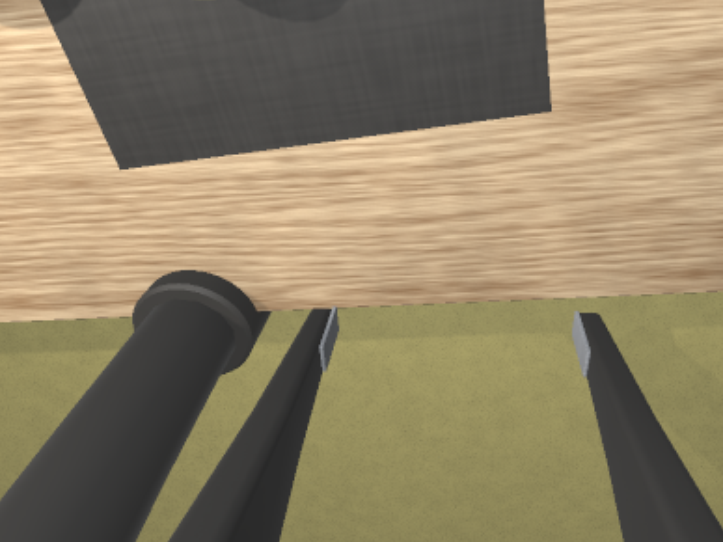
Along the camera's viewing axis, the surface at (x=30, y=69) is 0.37 m out.
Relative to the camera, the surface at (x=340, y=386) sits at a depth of 1.50 m.
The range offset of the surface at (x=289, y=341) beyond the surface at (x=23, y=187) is 1.02 m.
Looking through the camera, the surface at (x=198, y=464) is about 1.77 m away.
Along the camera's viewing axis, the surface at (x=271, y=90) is 0.34 m out.
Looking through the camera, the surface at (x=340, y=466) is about 1.68 m away.
